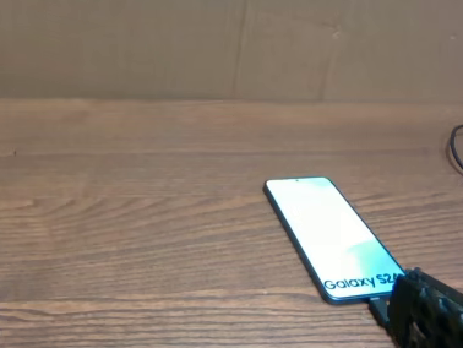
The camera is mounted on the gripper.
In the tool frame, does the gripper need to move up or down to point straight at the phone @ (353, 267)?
down

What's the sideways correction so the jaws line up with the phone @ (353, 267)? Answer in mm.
right: 136

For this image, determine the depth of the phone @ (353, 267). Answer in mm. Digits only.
319

